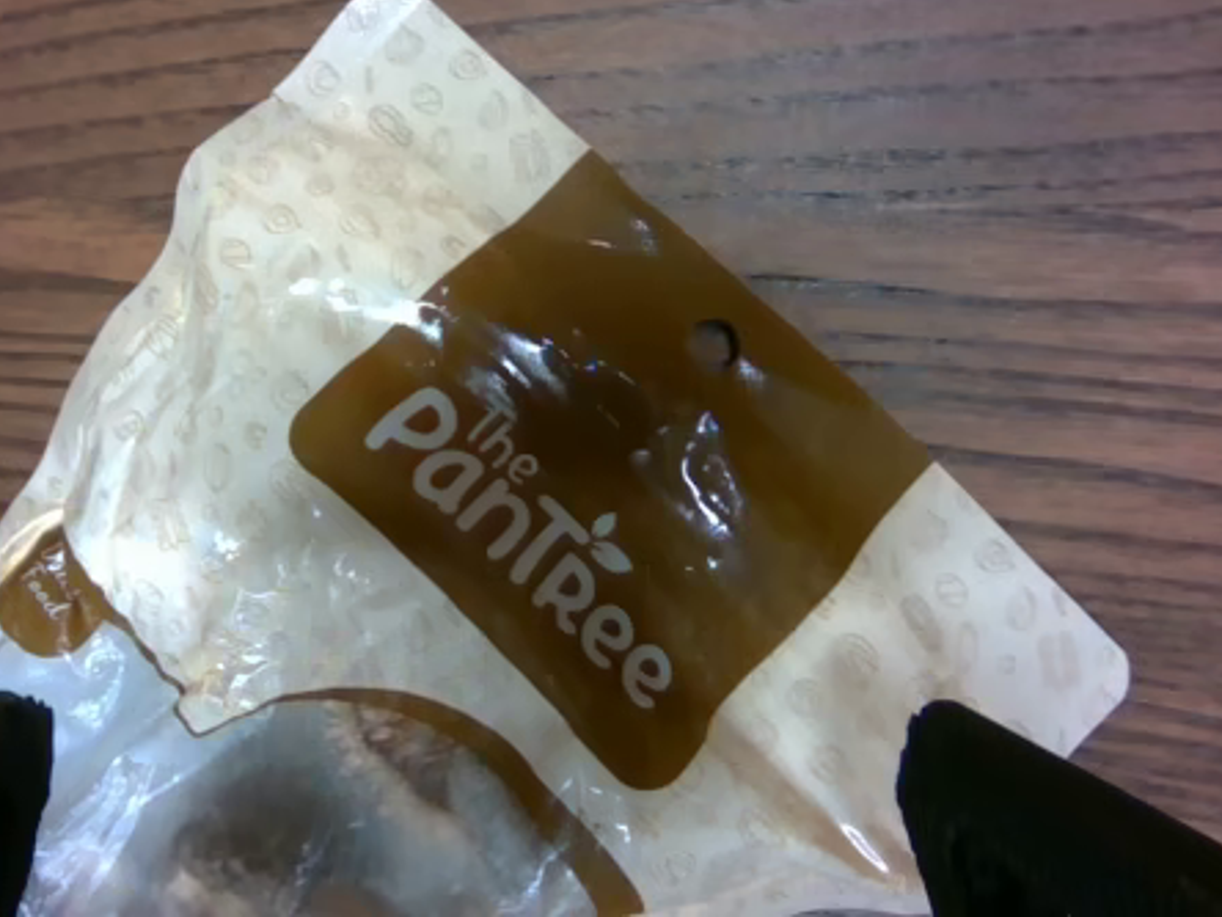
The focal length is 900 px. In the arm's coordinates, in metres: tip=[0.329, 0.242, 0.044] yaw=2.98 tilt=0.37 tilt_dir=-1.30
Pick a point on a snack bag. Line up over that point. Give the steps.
Snack bag: pixel (483, 585)
Spot straight below the gripper: (524, 618)
Offset right in the picture ~ -0.007 m
Offset up in the picture ~ 0.005 m
Picture right, in the arm's axes = (cos(yaw), sin(yaw)) = (cos(2.98), sin(2.98)) = (-0.987, 0.161)
Picture up, in the arm's axes = (-sin(yaw), cos(yaw)) = (-0.161, -0.987)
Move = offset right * picture right + offset up * picture up = -0.007 * (-0.987, 0.161) + 0.005 * (-0.161, -0.987) = (0.006, -0.006) m
Target = tip + move = (0.329, 0.242) + (0.006, -0.006) = (0.335, 0.236) m
Length of the move = sqrt(0.006**2 + (-0.006)**2) = 0.008 m
Lined up already (within 0.02 m)? 0.008 < 0.02, so yes
